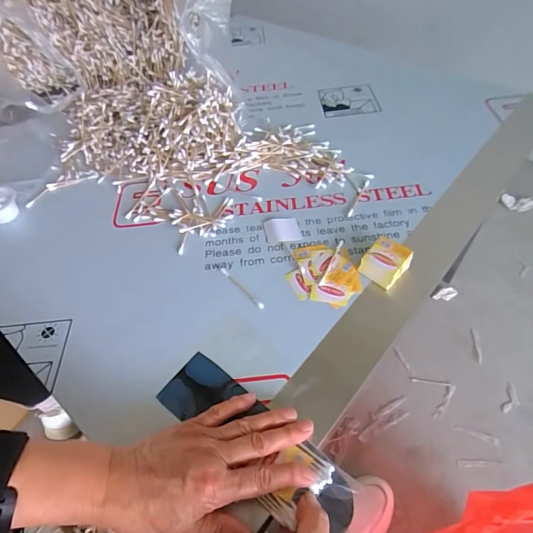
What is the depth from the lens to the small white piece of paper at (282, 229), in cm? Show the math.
Edges: (264, 230), (300, 231)
Physical size parallel to the image plane ≈ 4.6 cm
Size in pixels = √((300 - 264)² + (231 - 230)²) = 36 px
Focal length ≈ 380 px
Depth = focal length · physical size / size in pixels = 380 · 4.6 / 36 = 48.6 cm
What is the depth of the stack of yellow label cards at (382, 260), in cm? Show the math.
Edges: (398, 242), (371, 281)
Physical size parallel to the image plane ≈ 5.3 cm
Size in pixels = √((398 - 371)² + (281 - 242)²) = 47 px
Depth = focal length · physical size / size in pixels = 380 · 5.3 / 47 = 42.9 cm
